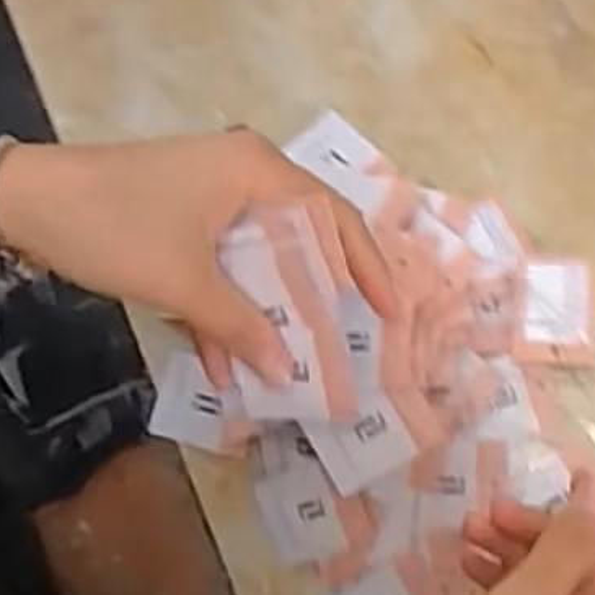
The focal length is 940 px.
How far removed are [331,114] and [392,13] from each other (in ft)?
0.205

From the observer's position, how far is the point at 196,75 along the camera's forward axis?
0.488 metres

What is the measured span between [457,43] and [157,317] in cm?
19.8

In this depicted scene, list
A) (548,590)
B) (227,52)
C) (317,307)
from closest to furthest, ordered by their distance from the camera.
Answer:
1. (548,590)
2. (317,307)
3. (227,52)

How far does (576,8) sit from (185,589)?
0.331 m

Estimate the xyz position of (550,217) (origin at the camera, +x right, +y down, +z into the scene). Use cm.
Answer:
(11.8, -3.8, 42.6)

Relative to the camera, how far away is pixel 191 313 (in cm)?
33.8

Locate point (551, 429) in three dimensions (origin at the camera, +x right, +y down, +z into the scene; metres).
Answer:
(0.112, 0.059, 0.406)

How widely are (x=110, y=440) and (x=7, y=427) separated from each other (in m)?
0.049

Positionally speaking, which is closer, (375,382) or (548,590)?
(548,590)

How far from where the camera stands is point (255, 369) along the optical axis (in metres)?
0.353

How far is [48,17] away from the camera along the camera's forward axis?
1.708ft

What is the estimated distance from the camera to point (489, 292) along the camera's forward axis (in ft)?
1.385

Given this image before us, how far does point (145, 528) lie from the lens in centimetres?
44.2

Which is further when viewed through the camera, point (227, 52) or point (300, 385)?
point (227, 52)

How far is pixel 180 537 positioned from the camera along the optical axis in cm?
43.9

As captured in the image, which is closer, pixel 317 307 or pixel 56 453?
pixel 317 307

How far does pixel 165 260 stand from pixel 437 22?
8.70 inches

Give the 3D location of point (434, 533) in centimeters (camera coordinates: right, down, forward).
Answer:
(5.8, 9.9, 39.4)

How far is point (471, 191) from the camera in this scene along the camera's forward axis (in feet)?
1.444

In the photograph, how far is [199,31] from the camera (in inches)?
19.37

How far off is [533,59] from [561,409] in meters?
0.174

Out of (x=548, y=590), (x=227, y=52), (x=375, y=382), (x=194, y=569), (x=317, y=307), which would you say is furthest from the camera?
(x=227, y=52)
